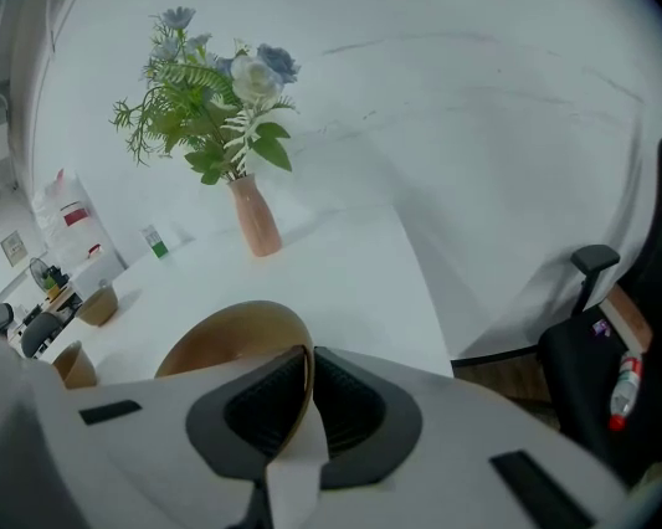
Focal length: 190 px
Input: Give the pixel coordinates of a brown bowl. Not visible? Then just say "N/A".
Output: <220, 332>
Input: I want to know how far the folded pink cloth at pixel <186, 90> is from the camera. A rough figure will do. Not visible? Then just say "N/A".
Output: N/A
